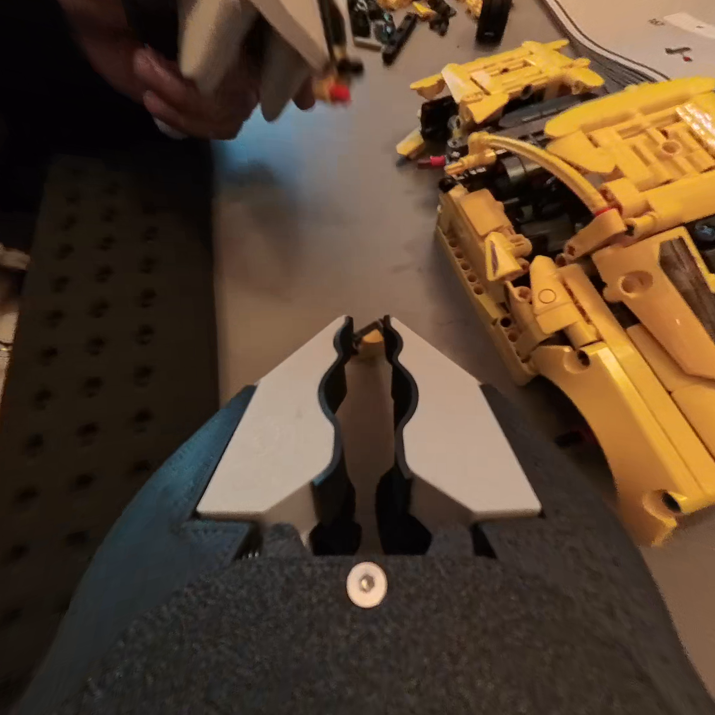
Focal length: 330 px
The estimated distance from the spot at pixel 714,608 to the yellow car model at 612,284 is 4.9 in.
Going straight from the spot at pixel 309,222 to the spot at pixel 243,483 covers 6.9 in.
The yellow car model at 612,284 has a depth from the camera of 4.3 in.
